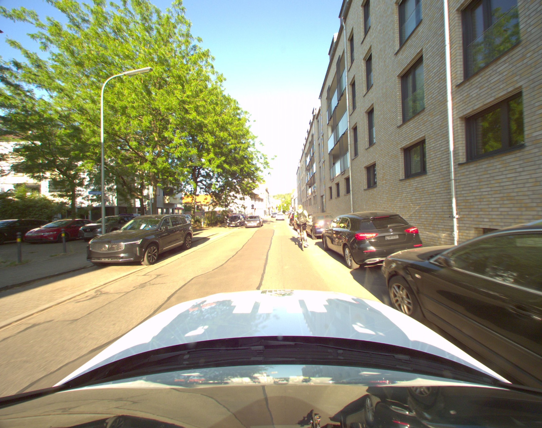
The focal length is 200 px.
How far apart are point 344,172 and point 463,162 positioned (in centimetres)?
954

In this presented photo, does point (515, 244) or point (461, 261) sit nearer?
point (515, 244)

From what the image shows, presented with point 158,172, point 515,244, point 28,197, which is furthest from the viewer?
point 28,197

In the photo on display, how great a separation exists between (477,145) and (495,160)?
7.30ft

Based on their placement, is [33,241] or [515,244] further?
[33,241]

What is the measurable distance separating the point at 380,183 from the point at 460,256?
27.8 feet

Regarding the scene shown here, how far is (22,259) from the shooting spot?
7982 mm

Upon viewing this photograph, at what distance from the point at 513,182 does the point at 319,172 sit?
21.8 meters

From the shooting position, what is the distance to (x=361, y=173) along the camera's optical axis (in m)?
11.8

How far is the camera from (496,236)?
5.76ft

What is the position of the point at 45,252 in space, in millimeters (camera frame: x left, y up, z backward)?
(10417, -1794, -9215)

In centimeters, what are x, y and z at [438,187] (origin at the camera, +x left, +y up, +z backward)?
(-509, 78, -631)

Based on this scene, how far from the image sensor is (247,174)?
21.5 m

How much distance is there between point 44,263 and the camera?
24.1ft

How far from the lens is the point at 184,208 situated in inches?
2235

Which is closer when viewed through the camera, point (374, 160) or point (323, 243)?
point (323, 243)

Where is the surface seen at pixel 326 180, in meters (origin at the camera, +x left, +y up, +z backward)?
(-5.42, 3.42, -21.37)

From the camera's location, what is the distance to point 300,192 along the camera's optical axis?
2184 inches

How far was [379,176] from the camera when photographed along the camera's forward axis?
983 cm

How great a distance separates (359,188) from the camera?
1217 cm

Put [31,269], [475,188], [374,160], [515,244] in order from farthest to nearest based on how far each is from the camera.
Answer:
[374,160]
[31,269]
[475,188]
[515,244]

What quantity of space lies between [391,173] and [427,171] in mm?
2166

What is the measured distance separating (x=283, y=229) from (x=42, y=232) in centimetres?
1603
